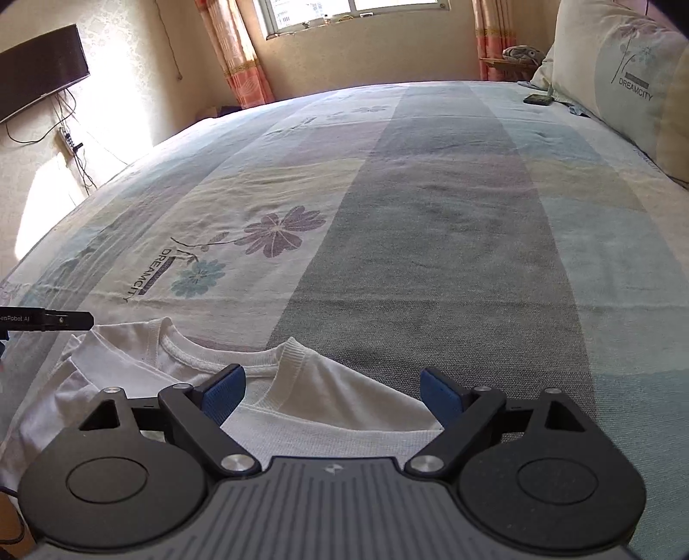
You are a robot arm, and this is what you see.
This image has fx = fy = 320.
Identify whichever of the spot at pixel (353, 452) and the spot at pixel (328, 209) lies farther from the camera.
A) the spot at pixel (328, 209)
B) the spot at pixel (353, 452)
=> A
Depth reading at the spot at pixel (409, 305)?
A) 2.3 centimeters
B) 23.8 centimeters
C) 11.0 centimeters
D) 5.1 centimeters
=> B
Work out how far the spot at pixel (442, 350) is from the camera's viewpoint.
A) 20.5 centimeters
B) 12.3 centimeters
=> A
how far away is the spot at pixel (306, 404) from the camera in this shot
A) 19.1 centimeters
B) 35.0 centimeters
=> A
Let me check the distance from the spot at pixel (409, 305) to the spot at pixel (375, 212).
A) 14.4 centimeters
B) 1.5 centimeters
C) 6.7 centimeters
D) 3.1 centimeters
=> A
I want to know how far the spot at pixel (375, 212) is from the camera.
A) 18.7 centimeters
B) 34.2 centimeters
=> B
